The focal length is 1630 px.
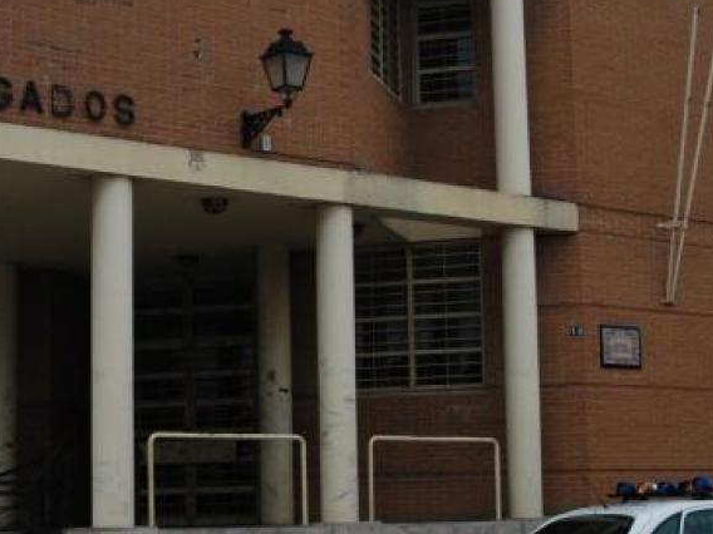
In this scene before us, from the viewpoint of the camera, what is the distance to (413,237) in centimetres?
1844

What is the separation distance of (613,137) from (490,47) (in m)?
1.77

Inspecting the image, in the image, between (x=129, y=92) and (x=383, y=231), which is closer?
(x=129, y=92)

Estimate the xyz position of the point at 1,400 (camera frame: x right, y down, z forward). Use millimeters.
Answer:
(-4345, 1637, 20015)

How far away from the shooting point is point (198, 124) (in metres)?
15.2

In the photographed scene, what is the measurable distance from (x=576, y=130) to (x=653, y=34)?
199cm

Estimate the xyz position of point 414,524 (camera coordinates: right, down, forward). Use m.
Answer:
(0.58, 2.55, 16.21)

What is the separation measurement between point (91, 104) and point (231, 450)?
4282 millimetres

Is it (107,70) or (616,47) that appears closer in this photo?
(107,70)

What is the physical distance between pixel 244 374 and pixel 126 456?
590 cm

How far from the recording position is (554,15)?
1845 centimetres

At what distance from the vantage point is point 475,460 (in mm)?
17969

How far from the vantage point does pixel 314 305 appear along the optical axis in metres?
19.1

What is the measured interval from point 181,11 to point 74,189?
1.96 metres

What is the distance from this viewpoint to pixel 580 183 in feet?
59.5

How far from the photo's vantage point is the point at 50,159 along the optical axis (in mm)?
14096

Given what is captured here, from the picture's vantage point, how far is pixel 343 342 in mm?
15923

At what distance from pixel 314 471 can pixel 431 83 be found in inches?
188

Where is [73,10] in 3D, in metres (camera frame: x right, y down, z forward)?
(-2.54, -2.30, 14.55)

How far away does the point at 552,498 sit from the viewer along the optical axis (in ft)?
57.7
